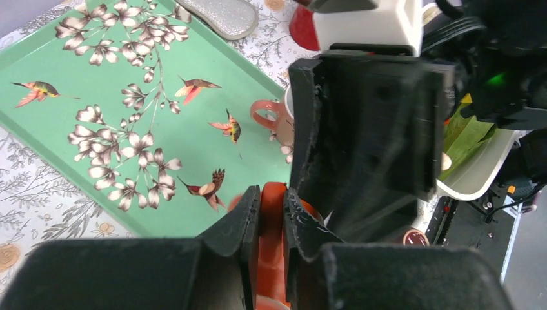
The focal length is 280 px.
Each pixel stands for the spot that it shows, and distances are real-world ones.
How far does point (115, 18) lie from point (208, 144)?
0.26m

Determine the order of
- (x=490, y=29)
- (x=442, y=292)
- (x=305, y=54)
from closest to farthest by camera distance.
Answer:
1. (x=442, y=292)
2. (x=490, y=29)
3. (x=305, y=54)

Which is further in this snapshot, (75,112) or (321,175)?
(75,112)

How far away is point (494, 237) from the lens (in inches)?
19.70

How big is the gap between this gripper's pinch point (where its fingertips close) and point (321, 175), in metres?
0.04

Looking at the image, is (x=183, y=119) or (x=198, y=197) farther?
(x=183, y=119)

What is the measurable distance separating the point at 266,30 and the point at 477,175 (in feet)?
1.46

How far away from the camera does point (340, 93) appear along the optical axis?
0.493 ft

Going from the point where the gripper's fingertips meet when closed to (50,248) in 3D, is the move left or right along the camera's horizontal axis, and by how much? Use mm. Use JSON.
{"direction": "left", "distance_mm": 25}

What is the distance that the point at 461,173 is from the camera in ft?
1.58

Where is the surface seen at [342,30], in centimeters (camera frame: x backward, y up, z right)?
(-14.7, 6.8, 3.6)

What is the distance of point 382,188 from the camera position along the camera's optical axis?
0.15 metres

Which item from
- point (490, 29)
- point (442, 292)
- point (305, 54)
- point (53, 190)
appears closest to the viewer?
point (442, 292)

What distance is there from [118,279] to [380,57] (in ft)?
0.45

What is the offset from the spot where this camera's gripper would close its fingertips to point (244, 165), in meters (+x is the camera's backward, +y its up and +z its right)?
(-0.275, 0.008, -0.044)

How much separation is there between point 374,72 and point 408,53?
0.02m

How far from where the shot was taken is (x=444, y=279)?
0.102ft

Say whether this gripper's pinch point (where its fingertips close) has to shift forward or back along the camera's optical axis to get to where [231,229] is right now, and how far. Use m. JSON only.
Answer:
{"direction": "back", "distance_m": 0.062}

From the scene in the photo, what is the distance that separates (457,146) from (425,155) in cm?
41.2

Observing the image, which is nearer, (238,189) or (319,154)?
(319,154)

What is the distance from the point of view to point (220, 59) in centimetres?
47.0

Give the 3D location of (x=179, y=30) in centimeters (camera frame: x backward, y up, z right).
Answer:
(-46.8, 21.6, -16.2)

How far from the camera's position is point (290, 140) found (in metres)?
0.43

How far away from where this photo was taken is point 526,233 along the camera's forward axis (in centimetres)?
52.1

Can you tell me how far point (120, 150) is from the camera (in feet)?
1.26

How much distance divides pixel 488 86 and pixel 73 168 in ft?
1.50

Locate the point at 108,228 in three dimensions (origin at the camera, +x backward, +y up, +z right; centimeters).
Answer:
(-35.7, -9.2, -21.7)
